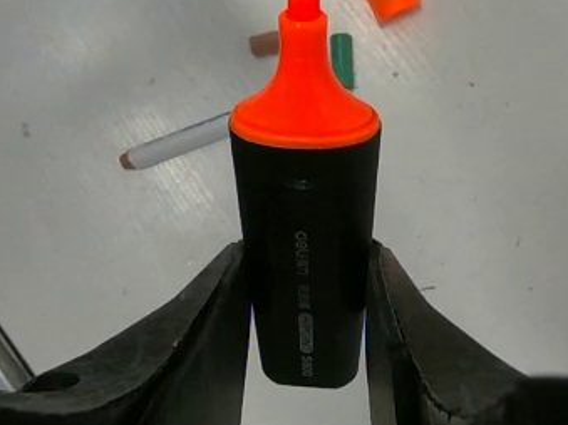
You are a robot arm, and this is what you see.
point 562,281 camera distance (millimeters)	362
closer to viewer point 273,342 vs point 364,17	point 273,342
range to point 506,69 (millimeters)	360
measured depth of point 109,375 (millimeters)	78
